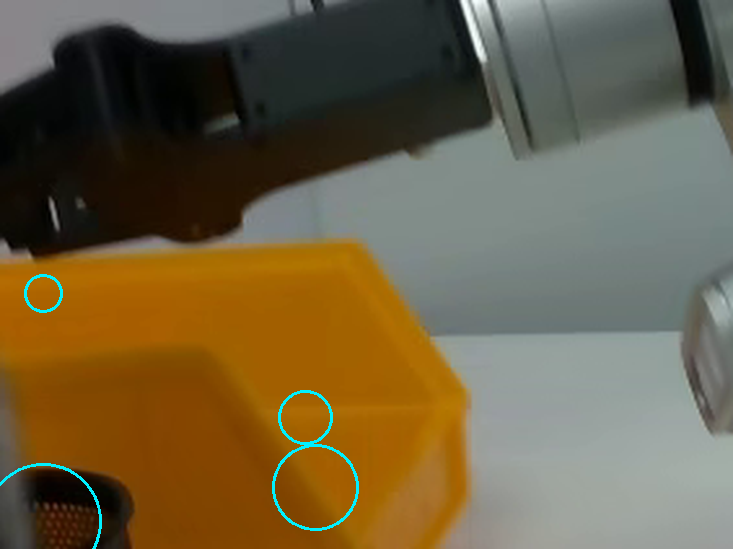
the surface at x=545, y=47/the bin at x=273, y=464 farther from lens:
The bin at x=273, y=464.
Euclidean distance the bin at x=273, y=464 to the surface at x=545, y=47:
5.9 in.
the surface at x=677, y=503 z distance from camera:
23.7 in.
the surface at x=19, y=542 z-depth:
15.4 in.
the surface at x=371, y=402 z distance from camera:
22.3 in.
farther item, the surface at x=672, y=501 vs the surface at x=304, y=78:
The surface at x=672, y=501.
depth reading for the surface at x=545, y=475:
25.6 in.
